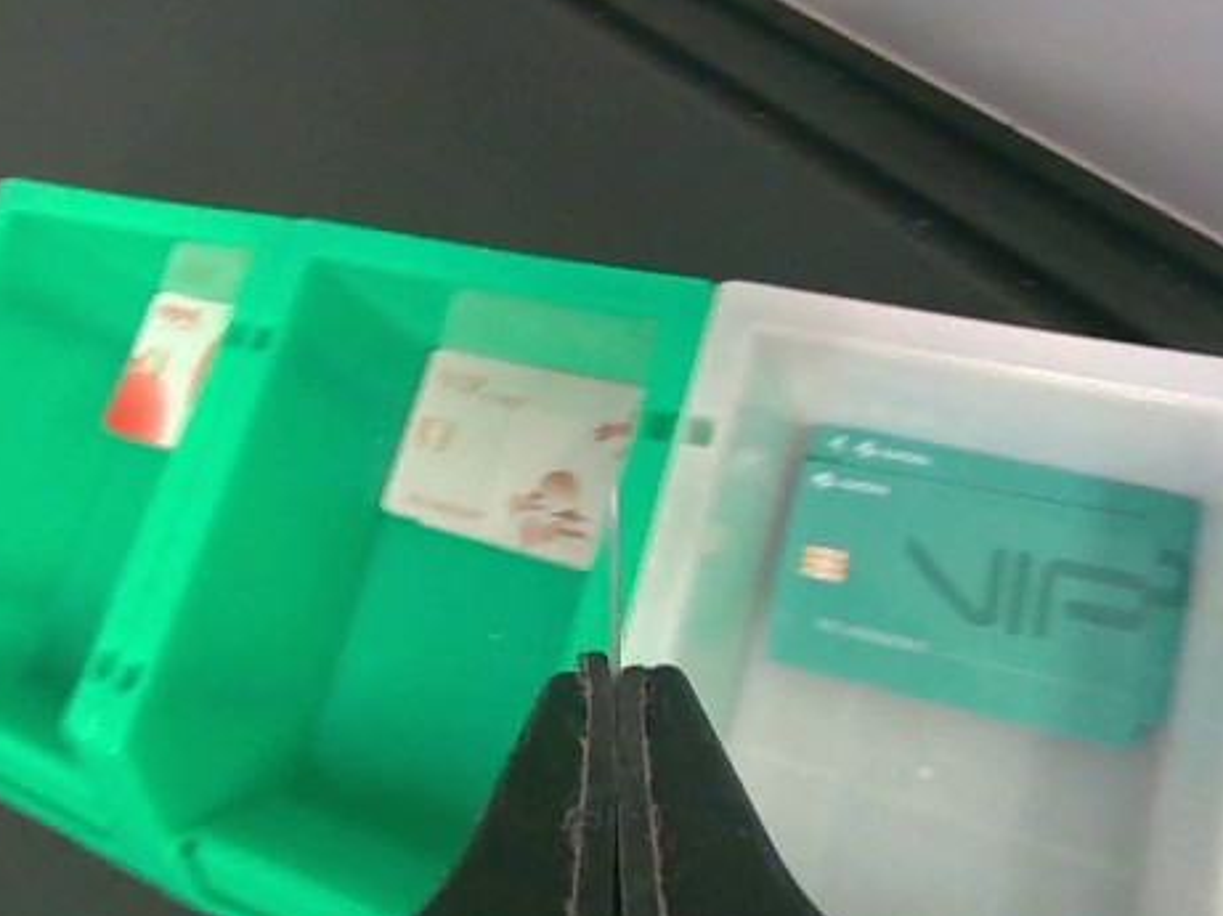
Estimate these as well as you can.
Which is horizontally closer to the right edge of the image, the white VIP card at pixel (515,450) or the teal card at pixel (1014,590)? the teal card
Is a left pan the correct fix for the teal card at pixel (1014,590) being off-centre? no
